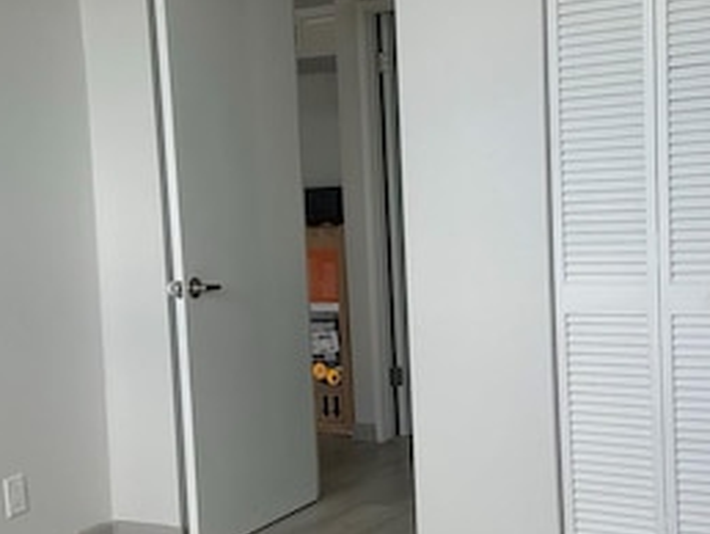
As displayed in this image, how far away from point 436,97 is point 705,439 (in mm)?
1195

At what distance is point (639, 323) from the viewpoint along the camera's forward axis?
338 cm

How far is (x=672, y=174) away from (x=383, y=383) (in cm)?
276

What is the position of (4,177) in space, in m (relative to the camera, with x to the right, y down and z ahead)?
(-1.09, -0.28, 3.93)

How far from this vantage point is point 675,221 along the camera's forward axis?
3311 mm

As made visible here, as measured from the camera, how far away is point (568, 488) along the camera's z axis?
3.54 m

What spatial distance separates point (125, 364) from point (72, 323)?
233 mm

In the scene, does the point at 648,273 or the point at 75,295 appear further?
the point at 75,295

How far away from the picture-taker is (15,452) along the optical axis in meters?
3.95

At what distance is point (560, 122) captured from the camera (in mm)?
3455

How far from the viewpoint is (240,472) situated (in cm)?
433

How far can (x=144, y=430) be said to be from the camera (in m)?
4.26

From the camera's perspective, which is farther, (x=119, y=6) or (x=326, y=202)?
(x=326, y=202)

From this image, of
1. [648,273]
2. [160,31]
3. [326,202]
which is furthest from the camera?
[326,202]

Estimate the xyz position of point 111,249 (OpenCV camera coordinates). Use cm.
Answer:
(-82, -6, 429)

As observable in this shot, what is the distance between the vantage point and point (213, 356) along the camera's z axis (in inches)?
165

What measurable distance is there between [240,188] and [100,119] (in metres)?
0.52

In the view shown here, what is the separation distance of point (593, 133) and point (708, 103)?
31 centimetres

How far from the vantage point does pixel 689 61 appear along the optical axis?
3.27m

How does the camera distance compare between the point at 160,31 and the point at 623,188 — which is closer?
the point at 623,188

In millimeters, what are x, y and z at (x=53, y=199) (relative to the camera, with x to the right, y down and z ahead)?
(-979, -217, 4119)

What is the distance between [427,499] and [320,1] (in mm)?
2833

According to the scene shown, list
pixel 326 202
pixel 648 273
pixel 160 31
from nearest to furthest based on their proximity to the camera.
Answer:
1. pixel 648 273
2. pixel 160 31
3. pixel 326 202
